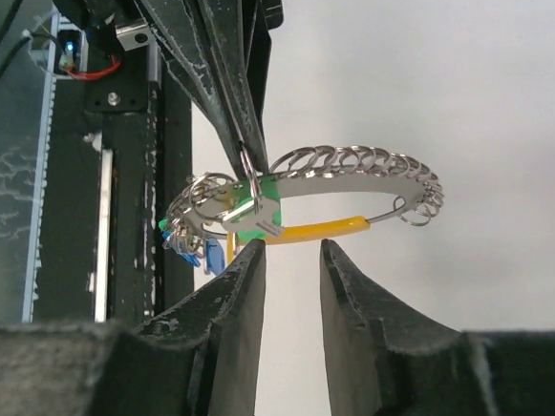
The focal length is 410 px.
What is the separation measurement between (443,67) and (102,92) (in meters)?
0.431

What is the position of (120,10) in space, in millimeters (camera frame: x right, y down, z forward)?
(-156, -197, 411)

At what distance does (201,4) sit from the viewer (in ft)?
0.476

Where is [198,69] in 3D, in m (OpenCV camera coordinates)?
(-0.029, -0.051, 0.150)

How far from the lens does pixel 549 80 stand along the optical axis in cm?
53.5

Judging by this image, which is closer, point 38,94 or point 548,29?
point 38,94

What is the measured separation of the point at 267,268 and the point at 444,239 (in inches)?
8.12

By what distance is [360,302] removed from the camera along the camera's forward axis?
0.088 m

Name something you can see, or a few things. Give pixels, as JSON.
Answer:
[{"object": "yellow band", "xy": [318, 230]}]

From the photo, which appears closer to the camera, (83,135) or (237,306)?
(237,306)

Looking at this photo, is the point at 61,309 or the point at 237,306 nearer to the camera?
the point at 237,306

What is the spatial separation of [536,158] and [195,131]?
426mm

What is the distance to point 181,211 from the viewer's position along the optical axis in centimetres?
18.6

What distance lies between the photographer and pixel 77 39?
50.9 cm

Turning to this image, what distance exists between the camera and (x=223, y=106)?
154 mm

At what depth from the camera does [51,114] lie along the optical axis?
48.2 centimetres

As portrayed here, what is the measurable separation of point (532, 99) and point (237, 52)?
0.523 m

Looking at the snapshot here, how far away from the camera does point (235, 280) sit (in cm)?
10.4
